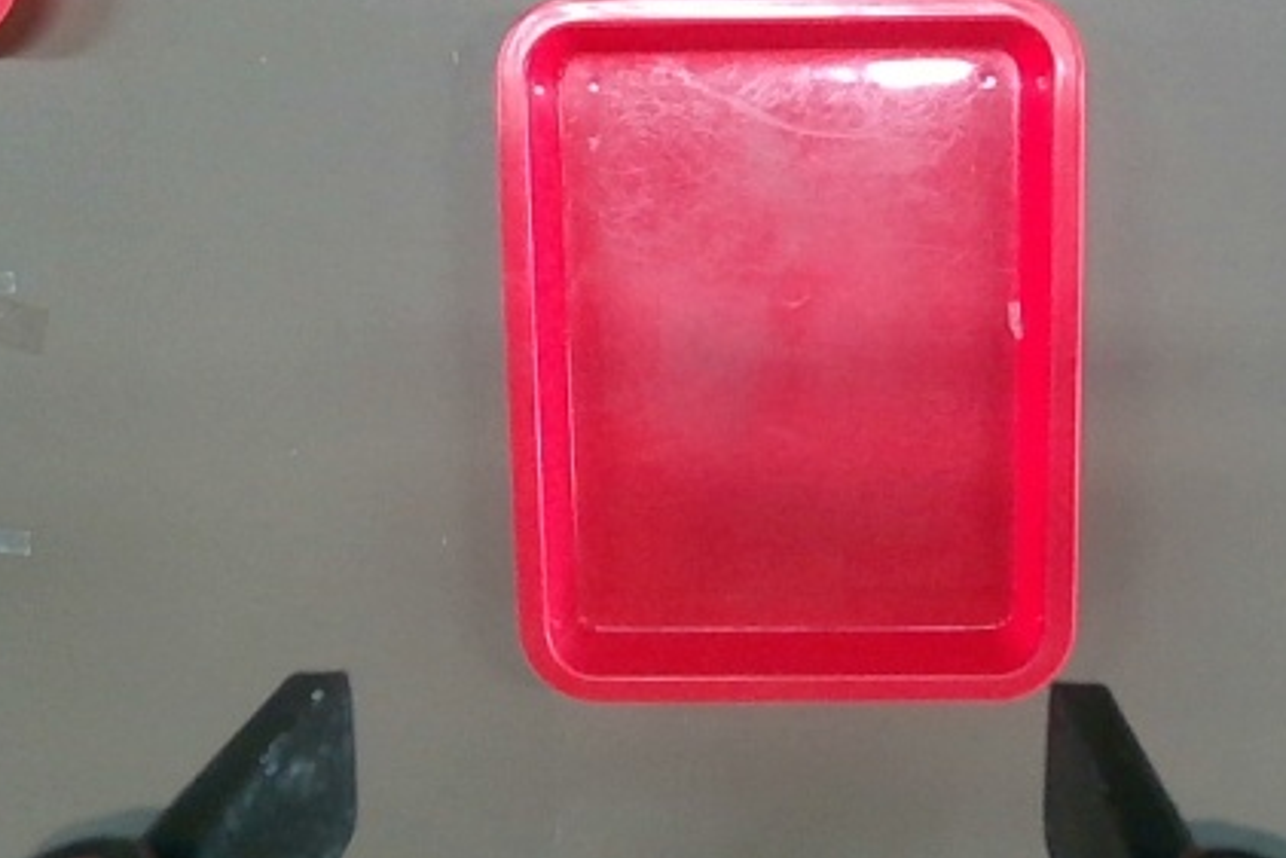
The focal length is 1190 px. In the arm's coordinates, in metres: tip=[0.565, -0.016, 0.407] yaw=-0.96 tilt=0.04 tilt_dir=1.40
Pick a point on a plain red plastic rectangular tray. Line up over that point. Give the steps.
Plain red plastic rectangular tray: pixel (539, 367)
Where the gripper would land: (786, 326)
Gap right in the image ≈ -0.115 m
Gap up in the image ≈ -0.015 m
Image right, in the arm's axes = (cos(yaw), sin(yaw)) = (cos(-0.96), sin(-0.96)) = (0.574, -0.819)
Image up, in the arm's axes = (-sin(yaw), cos(yaw)) = (0.819, 0.574)
Move = gap right × image right + gap up × image up = -0.115 × (0.574, -0.819) + (-0.015) × (0.819, 0.574) = (-0.078, 0.086) m
New position = tip + move = (0.565, -0.016) + (-0.078, 0.086) = (0.487, 0.070) m
Length of the move = √((-0.078)² + 0.086²) = 0.116 m
Lined up before moving (within 0.02 m)? 0.116 ≥ 0.02, so no
